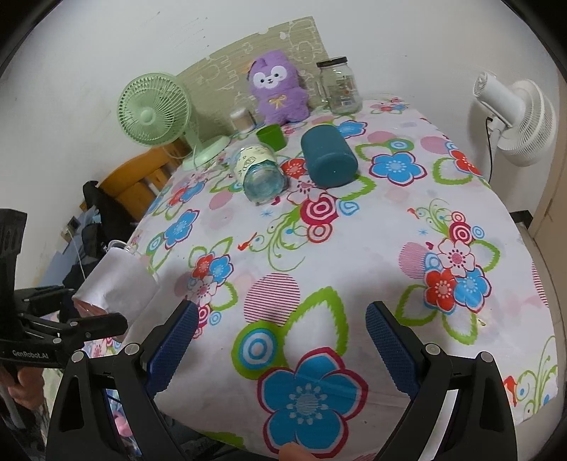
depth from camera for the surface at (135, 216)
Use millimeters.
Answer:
969
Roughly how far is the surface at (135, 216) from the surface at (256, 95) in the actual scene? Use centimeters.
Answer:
90
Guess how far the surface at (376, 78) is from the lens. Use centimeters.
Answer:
45
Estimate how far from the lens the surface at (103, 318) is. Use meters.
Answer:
0.12
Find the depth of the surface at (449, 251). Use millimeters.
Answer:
159
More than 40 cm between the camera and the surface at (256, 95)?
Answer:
yes
